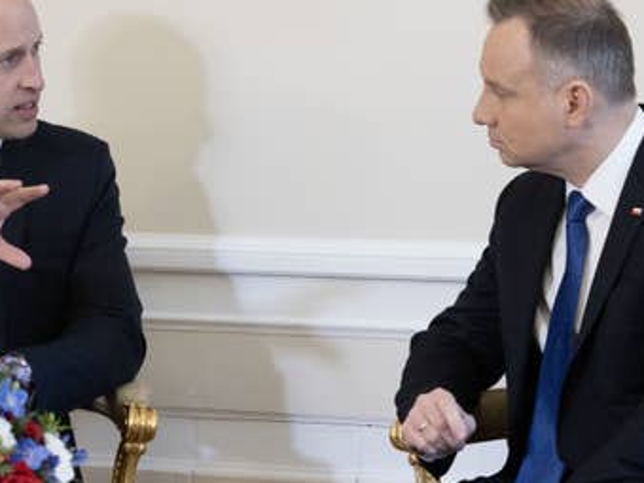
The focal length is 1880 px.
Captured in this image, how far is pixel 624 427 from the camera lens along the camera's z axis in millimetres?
3175

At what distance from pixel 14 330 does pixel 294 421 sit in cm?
88

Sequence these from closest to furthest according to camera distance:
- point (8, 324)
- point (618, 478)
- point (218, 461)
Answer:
point (618, 478) < point (8, 324) < point (218, 461)

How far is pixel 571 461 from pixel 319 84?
1335 mm

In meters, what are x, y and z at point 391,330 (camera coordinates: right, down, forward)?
(0.16, 0.21, 4.34)

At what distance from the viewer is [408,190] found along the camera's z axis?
4.32 m

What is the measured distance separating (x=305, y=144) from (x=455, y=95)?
0.36m

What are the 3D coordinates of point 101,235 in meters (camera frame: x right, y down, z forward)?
(-0.46, -0.01, 3.91)

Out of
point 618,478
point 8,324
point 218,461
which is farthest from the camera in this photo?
point 218,461

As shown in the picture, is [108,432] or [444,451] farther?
[108,432]

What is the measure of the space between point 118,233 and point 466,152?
856mm

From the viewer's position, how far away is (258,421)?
4.47 m

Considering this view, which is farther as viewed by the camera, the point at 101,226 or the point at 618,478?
the point at 101,226

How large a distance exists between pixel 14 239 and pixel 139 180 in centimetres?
63

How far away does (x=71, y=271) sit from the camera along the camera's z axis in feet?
12.8

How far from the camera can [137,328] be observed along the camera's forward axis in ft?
12.6

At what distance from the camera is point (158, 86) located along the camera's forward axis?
14.3 feet

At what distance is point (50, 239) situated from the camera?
3.87 meters

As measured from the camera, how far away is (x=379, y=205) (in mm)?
4329

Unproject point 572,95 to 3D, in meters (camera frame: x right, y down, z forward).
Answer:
(0.44, -0.25, 3.29)

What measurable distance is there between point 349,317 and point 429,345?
2.44 feet

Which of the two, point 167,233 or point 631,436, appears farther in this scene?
point 167,233

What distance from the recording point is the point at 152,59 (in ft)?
14.3
